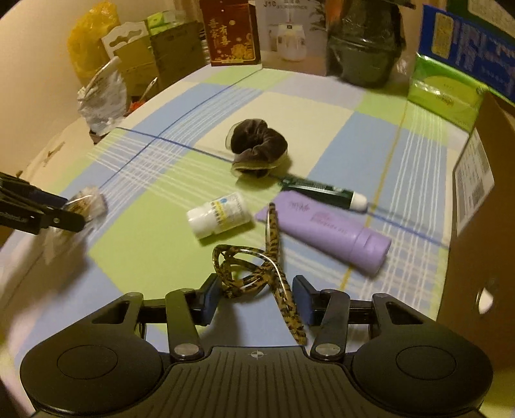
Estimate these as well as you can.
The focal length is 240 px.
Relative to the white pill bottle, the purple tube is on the right in the image.
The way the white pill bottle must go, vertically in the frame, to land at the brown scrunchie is up.
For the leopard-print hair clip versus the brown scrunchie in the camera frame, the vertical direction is down.
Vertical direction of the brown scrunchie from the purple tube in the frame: up
